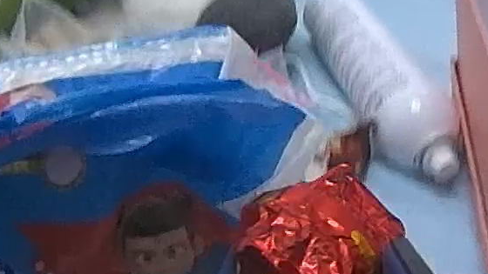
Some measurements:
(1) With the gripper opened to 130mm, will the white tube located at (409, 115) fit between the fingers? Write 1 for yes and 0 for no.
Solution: 1
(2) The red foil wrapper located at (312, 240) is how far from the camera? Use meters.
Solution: 0.141m
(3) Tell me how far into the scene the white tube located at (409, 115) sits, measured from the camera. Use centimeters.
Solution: 41.9cm
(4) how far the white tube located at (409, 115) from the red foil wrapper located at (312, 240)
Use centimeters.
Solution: 28.6cm
